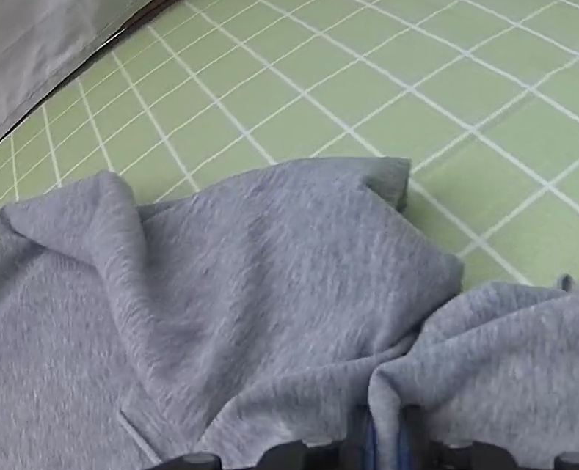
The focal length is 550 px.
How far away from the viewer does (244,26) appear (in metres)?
0.366

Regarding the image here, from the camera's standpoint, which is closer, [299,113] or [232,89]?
[299,113]

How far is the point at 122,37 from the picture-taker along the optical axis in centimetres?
43.6

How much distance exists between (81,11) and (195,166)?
219mm

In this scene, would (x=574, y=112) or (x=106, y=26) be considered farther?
(x=106, y=26)

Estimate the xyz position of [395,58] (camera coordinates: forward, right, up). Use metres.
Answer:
(0.273, 0.053, 0.094)

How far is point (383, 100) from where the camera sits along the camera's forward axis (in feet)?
0.840

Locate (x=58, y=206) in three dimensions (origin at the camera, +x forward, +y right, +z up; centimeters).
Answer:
(24.8, -11.2, 1.5)

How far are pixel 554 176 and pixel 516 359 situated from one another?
3.89 inches

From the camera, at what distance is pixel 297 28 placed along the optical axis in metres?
0.334

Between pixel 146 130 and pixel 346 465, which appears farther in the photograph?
pixel 146 130

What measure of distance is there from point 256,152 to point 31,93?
26.8 centimetres

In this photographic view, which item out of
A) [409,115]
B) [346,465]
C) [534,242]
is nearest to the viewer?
[346,465]

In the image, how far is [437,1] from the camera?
0.293 m

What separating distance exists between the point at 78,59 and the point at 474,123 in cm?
34.0

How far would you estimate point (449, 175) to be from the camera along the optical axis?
21.2 centimetres

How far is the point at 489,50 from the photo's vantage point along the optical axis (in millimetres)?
249

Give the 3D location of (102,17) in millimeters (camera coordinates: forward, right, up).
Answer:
(404, -158, 177)

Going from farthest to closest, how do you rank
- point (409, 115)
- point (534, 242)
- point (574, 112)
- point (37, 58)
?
point (37, 58) → point (409, 115) → point (574, 112) → point (534, 242)

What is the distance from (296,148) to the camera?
0.856 ft

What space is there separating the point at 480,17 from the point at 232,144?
0.491ft

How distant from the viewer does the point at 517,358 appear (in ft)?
0.398

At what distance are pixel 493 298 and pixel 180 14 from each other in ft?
1.266
